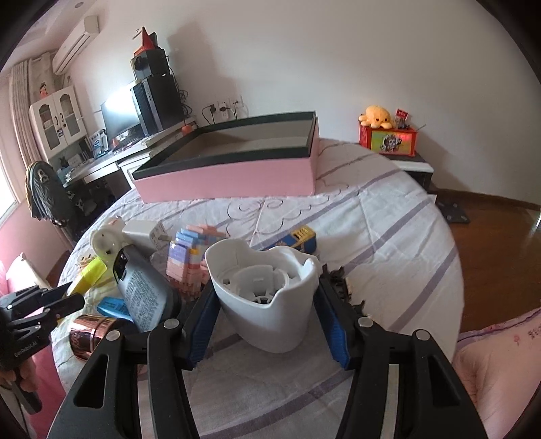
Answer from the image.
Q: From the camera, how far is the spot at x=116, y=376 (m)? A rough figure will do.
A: 0.04 m
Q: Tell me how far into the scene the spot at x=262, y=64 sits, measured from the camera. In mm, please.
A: 963 mm
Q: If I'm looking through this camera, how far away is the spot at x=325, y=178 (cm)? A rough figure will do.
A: 25 cm
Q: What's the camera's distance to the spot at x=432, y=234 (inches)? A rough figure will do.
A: 6 in
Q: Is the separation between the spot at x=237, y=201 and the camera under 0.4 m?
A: yes
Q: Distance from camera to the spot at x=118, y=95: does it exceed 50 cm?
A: yes
